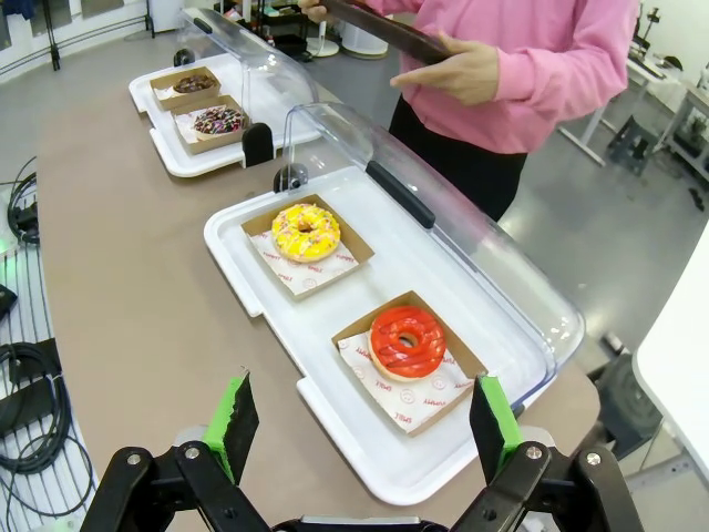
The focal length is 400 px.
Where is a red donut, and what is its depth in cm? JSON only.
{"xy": [407, 340], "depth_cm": 47.2}
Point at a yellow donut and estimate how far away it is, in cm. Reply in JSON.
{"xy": [304, 229], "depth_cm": 56.0}
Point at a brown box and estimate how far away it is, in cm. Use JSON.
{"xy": [163, 82], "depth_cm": 78.5}
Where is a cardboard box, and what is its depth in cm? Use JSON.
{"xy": [257, 226], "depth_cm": 55.4}
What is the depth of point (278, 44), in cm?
287.4
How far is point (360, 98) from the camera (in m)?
2.60
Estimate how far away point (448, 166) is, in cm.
88.0
